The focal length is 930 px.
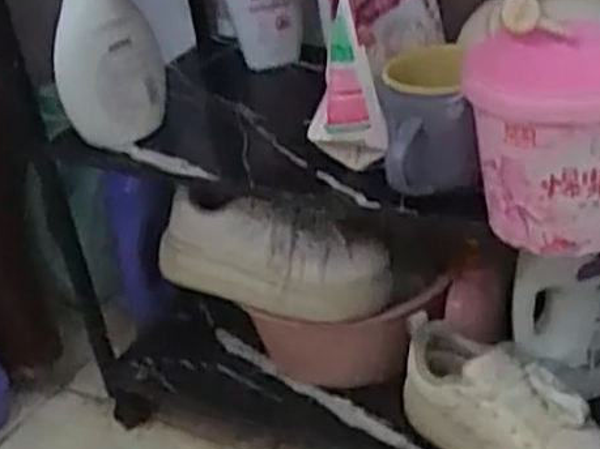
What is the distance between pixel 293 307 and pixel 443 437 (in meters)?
0.187

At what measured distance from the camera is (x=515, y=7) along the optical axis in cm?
68.1

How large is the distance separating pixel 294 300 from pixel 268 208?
0.092 meters

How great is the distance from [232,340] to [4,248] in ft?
0.966

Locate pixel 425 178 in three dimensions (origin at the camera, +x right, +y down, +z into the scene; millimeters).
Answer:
(103, -38, 754)

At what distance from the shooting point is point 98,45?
0.821m

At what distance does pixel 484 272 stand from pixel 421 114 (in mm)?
266

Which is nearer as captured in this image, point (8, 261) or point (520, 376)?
point (520, 376)

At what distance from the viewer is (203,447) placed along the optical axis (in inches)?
39.63

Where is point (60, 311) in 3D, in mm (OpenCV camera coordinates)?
(-290, 106, 1153)

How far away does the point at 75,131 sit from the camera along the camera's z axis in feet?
2.853

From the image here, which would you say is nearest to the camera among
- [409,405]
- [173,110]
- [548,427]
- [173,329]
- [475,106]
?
[475,106]

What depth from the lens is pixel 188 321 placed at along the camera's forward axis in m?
1.116

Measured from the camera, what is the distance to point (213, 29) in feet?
3.403

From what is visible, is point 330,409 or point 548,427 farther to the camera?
point 330,409

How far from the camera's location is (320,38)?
38.39 inches

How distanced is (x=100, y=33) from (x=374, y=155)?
268 millimetres

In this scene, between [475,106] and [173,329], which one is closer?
[475,106]

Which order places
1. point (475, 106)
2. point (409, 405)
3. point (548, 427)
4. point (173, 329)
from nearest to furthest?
point (475, 106) → point (548, 427) → point (409, 405) → point (173, 329)

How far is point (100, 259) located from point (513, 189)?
720mm

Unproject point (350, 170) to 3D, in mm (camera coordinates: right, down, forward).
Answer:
(43, -46, 781)

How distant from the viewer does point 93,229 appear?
118.8cm

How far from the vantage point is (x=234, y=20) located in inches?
38.38
